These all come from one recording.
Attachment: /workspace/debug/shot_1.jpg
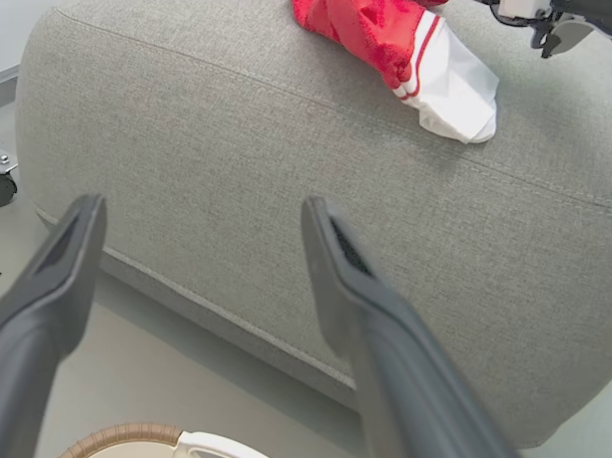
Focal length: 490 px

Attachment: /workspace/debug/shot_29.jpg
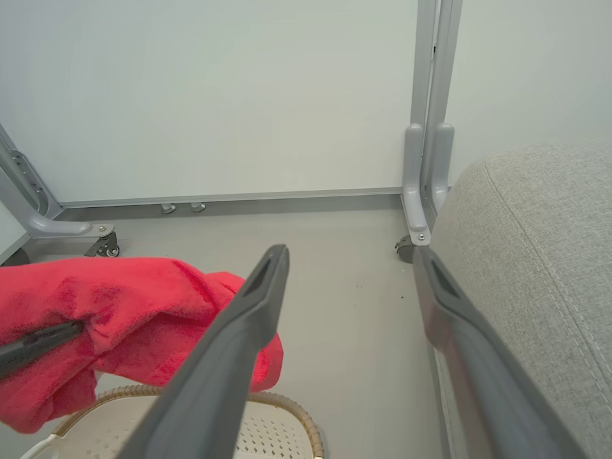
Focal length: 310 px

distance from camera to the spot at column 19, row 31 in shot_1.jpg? 72.8cm.
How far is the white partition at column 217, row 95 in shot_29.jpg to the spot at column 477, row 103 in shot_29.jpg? 54.2cm.
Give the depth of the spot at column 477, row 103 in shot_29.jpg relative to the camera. 61.0cm.
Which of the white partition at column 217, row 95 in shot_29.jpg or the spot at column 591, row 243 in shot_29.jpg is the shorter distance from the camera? The spot at column 591, row 243 in shot_29.jpg.
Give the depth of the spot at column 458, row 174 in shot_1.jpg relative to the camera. 33.7cm.
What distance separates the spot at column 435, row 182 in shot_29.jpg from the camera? 70.7cm.
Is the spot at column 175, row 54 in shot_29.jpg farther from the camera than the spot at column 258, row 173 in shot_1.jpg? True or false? True.
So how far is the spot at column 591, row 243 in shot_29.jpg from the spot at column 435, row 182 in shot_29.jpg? 53.6cm.
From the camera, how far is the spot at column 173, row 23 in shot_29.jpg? 59.5cm.
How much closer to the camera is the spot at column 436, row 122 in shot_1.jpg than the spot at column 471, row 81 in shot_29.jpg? 26.5cm.
